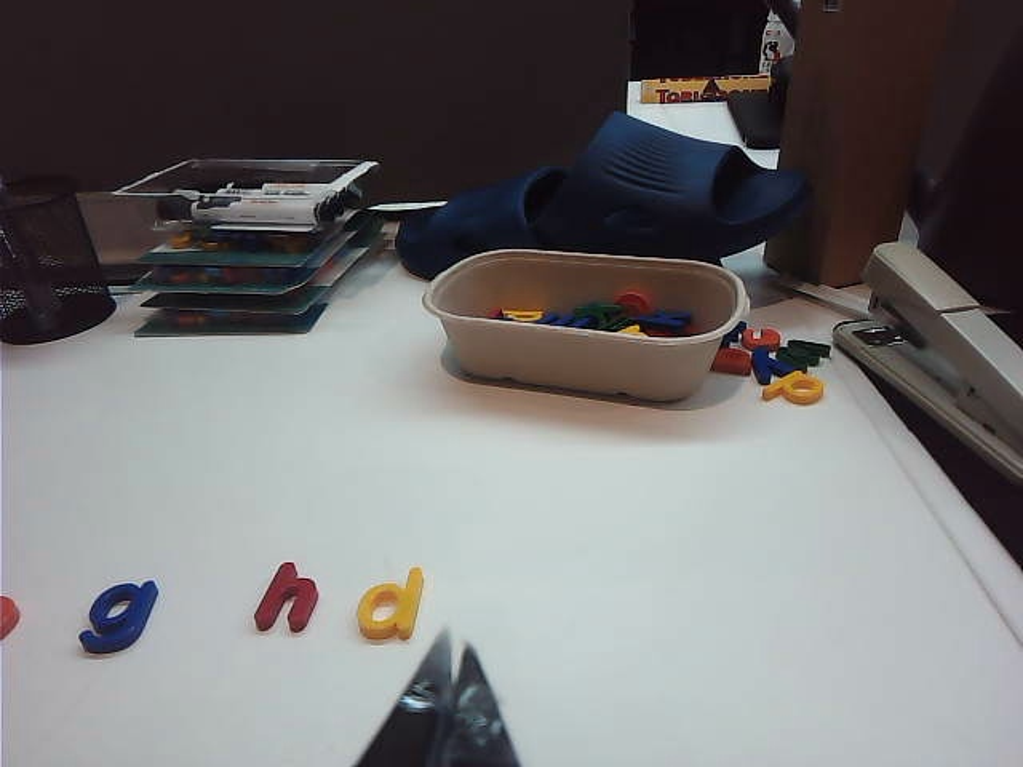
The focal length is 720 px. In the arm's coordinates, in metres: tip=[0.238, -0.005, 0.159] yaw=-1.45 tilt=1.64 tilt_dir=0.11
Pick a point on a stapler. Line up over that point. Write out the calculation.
Stapler: pixel (929, 339)
Where the gripper would land: below the image
Error right in the image: about 0.216 m
Error up in the image: about 0.293 m
Image right, in the arm's axes = (cos(yaw), sin(yaw)) = (cos(-1.45), sin(-1.45)) = (0.121, -0.993)
Image up, in the arm's axes = (-sin(yaw), cos(yaw)) = (0.993, 0.121)
Move = error right * image right + error up * image up = 0.216 * (0.121, -0.993) + 0.293 * (0.993, 0.121) = (0.317, -0.179) m
Target = tip + move = (0.238, -0.005) + (0.317, -0.179) = (0.555, -0.184) m
Distance to move = sqrt(0.317^2 + (-0.179)^2) = 0.364 m
Lined up to begin with (within 0.02 m)? 0.364 >= 0.02, so no
